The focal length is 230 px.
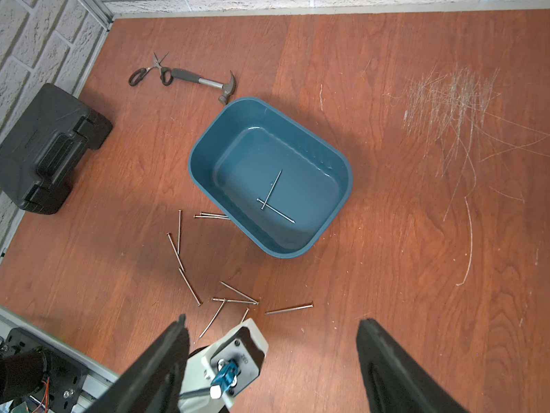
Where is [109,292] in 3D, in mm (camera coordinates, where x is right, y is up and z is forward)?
(-298, -143, 419)

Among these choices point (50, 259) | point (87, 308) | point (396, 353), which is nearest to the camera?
point (396, 353)

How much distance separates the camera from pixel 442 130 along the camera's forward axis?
0.36m

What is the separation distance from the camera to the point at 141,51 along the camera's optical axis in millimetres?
554

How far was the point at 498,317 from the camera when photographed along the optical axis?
0.29 metres

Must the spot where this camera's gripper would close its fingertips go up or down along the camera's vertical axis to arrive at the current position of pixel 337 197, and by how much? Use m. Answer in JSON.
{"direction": "up", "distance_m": 0.063}

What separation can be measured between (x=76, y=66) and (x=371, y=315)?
0.93m

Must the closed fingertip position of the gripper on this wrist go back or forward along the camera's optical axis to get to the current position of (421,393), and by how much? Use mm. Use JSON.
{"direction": "back", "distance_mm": 31}

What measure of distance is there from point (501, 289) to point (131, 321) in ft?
1.81

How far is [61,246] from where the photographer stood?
46.5 centimetres

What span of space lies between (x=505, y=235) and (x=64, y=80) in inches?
40.11

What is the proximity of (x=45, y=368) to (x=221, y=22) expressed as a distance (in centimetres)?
71.5

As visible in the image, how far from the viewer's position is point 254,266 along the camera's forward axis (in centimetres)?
37.3

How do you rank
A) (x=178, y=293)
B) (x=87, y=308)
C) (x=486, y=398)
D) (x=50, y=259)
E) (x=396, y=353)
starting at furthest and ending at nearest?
(x=50, y=259), (x=87, y=308), (x=178, y=293), (x=486, y=398), (x=396, y=353)

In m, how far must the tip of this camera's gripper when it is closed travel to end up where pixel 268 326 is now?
0.28

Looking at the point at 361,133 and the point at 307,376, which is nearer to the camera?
the point at 307,376

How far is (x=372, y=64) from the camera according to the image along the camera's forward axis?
414 millimetres

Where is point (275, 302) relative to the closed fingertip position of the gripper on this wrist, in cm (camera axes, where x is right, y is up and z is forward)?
(0.0, -8.7, 25.8)

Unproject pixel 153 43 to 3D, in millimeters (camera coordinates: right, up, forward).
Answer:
(-293, 367, 553)

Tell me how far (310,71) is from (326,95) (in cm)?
6.2

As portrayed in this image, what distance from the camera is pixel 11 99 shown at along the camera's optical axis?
1.807ft

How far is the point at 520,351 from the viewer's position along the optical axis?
0.923 ft

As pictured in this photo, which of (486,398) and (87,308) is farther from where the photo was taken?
(87,308)

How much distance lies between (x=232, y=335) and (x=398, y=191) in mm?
299

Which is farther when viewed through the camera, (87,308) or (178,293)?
(87,308)

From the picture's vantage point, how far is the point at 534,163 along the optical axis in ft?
1.06

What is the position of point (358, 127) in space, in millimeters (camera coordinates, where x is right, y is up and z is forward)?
(140, 125, 390)
